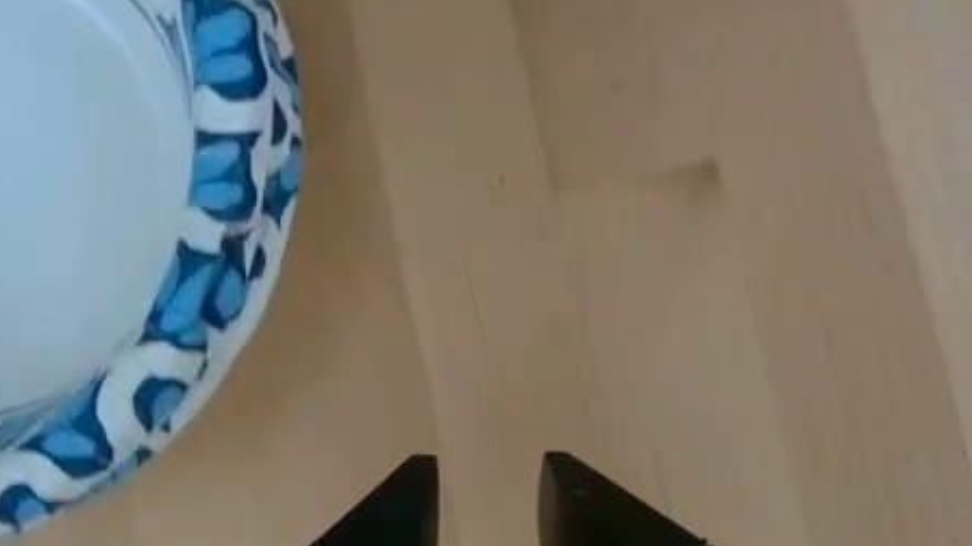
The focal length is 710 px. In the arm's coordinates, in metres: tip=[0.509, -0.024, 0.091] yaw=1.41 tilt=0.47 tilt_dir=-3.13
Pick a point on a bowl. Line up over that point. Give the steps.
Bowl: pixel (16, 129)
Spot straight below the gripper: (491, 465)
Gap right in the picture ≈ -0.135 m
Gap up in the picture ≈ 0.095 m
Picture right, in the arm's axes = (cos(yaw), sin(yaw)) = (cos(1.41), sin(1.41)) = (0.160, 0.987)
Picture up, in the arm's axes = (-sin(yaw), cos(yaw)) = (-0.987, 0.160)
Move = gap right * picture right + gap up * picture up = -0.135 * (0.160, 0.987) + 0.095 * (-0.987, 0.160) = (-0.115, -0.118) m
New position = tip + move = (0.509, -0.024) + (-0.115, -0.118) = (0.394, -0.142) m
Distance to move = sqrt((-0.115)^2 + (-0.118)^2) = 0.165 m
Lined up before moving (within 0.02 m)? 0.165 >= 0.02, so no
